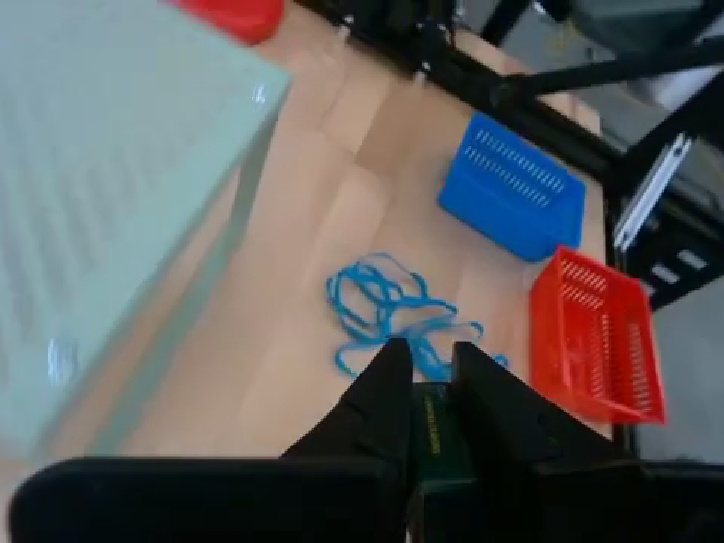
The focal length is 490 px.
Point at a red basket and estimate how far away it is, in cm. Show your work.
Location: (593, 353)
Edges: (595, 262), (598, 420)
Span in pixels = √((598 - 595)² + (420 - 262)²) = 158 px
Physical span ≈ 15.7 cm
Depth = focal length × physical span / span in pixels = 490 × 15.7 / 158 = 48.7 cm
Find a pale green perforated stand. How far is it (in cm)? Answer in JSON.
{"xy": [83, 112], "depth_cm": 21.8}
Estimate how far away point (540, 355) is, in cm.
45.3
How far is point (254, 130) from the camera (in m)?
0.256
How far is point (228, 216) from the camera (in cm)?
39.1
